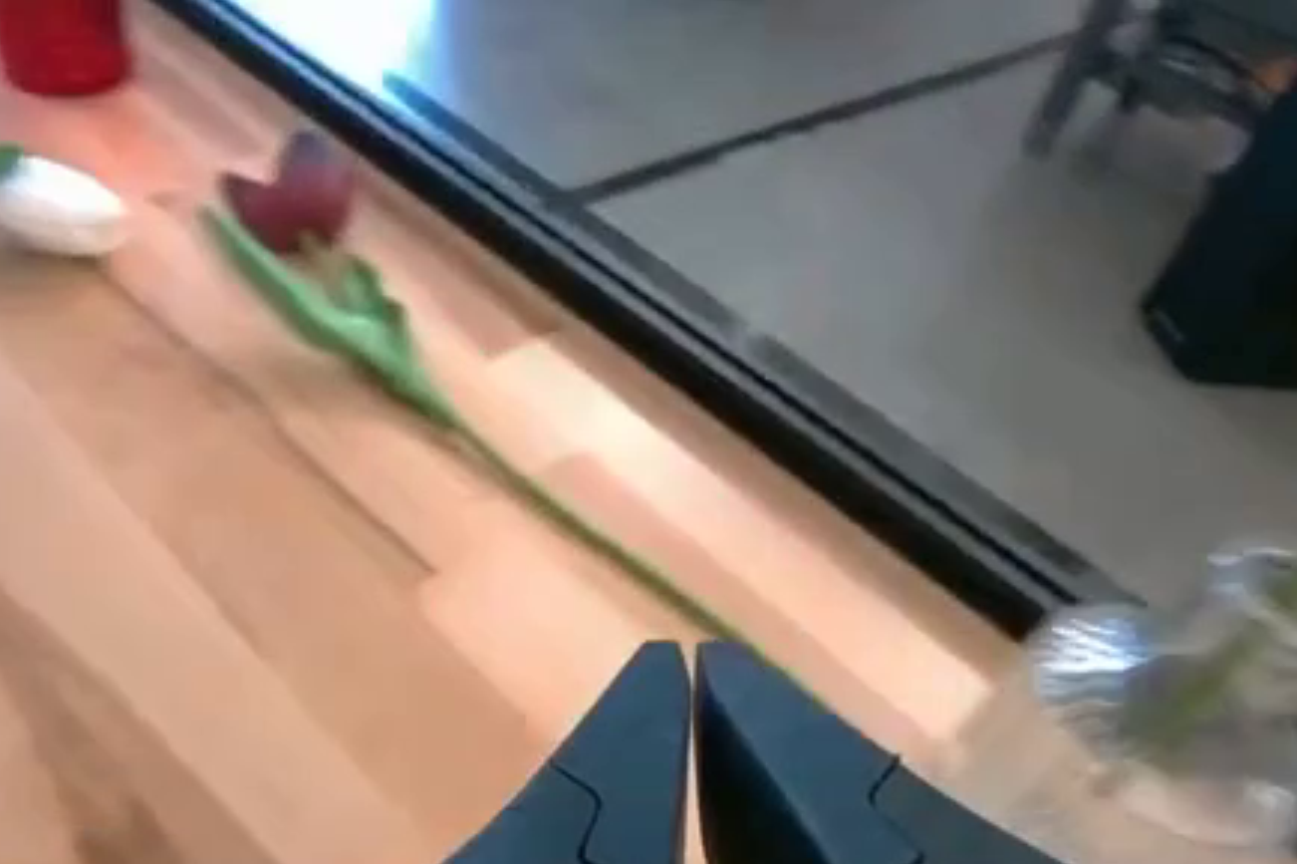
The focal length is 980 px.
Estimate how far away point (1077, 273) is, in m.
2.196
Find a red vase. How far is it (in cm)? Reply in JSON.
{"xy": [46, 70], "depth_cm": 43.5}
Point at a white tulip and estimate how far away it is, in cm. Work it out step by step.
Pixel: (55, 207)
Edges: (40, 251), (74, 167)
Apparent size = sqrt((74 - 40)**2 + (251 - 167)**2) = 91 px
Actual size ~ 3.3 cm
Depth = focal length * actual size / apparent size = 980 * 3.3 / 91 = 35.5 cm
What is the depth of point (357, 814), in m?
0.243
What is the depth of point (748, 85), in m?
2.574
